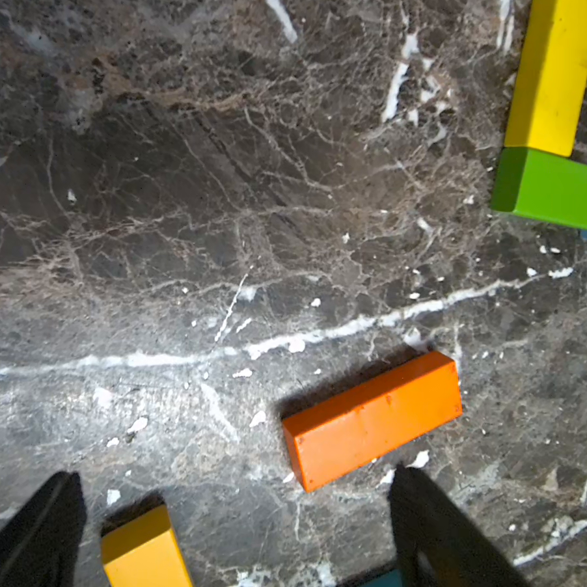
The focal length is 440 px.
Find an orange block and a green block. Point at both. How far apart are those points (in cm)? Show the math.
Orange block: pixel (407, 401), depth: about 20.8 cm
Green block: pixel (555, 190), depth: about 21.5 cm
Gap across the image: about 12.1 cm
Depth gap = 21.5 - 20.8 = 0.7 cm
Straight-line distance = sqrt(gap across the image^2 + depth gap^2) = sqrt(12.1^2 + 0.7^2) = 12.1 cm
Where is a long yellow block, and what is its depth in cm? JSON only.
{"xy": [143, 561], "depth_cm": 17.8}
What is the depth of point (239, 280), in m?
0.190
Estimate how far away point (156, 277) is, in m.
0.179
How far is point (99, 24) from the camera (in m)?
0.160
